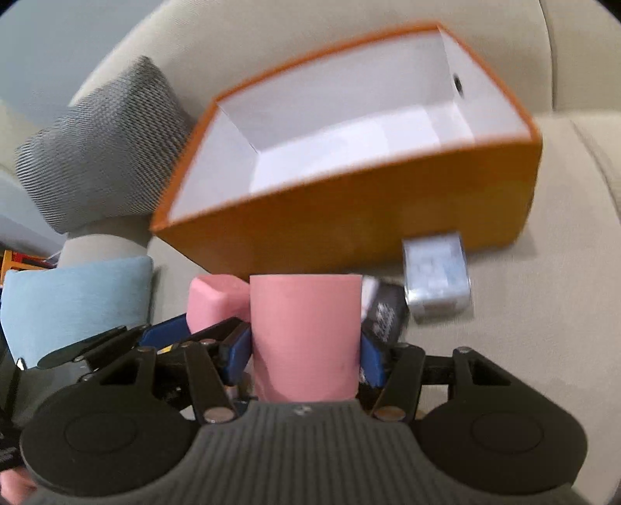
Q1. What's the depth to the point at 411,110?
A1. 11.9 in.

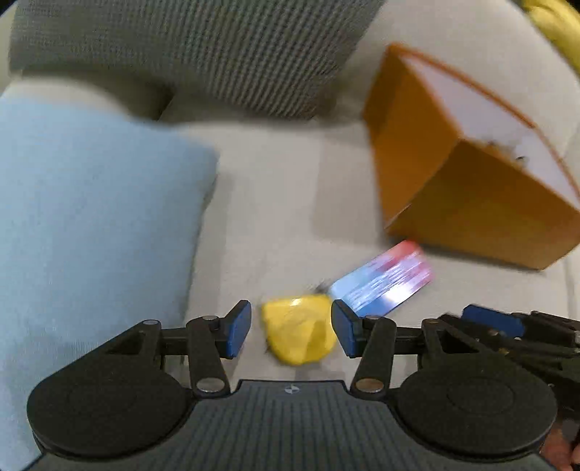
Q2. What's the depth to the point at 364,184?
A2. 10.7 in.

